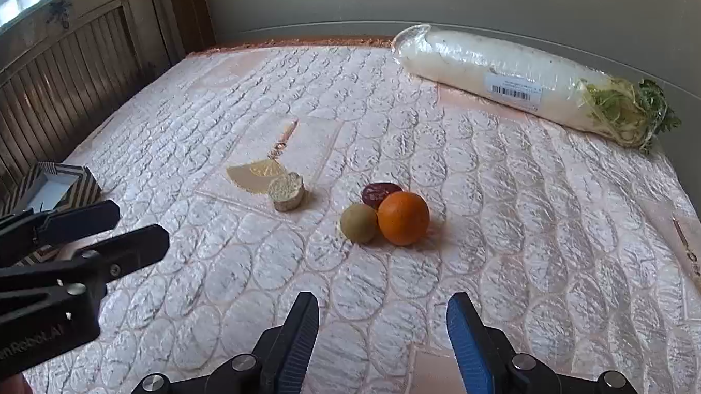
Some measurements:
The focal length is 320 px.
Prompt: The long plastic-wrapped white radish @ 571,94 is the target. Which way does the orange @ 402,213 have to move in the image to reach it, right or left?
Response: right

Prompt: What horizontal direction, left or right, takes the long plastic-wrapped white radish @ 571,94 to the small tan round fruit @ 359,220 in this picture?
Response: left

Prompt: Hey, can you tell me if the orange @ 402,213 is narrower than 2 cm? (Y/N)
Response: N

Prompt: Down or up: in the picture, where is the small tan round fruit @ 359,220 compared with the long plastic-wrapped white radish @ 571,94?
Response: down

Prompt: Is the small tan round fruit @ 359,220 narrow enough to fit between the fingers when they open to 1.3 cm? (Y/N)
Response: N

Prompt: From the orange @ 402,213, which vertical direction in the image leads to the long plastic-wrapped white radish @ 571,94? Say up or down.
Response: up

